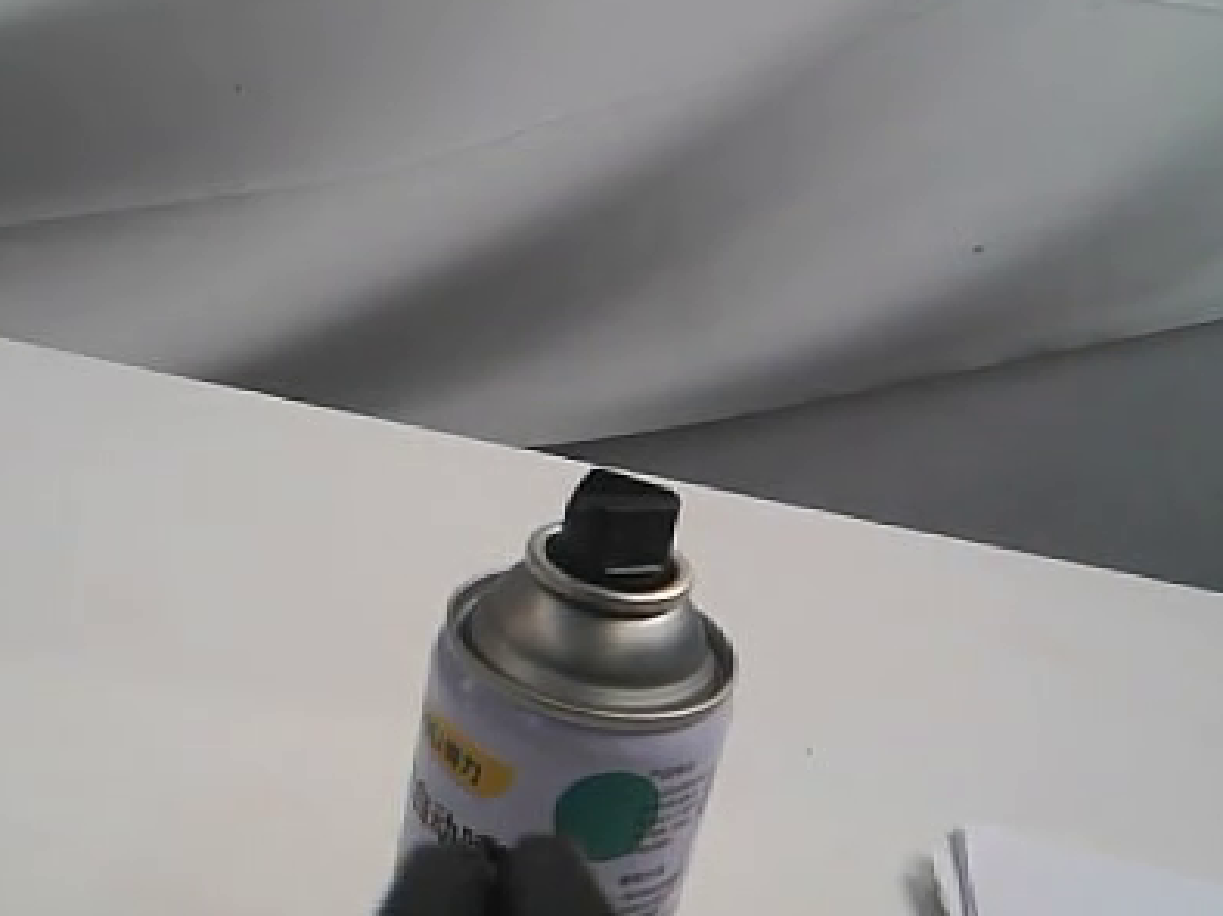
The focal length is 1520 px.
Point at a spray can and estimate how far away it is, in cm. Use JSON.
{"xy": [582, 675], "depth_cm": 27.6}
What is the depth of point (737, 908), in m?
0.44
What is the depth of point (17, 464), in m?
0.62
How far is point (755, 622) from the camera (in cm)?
59.2
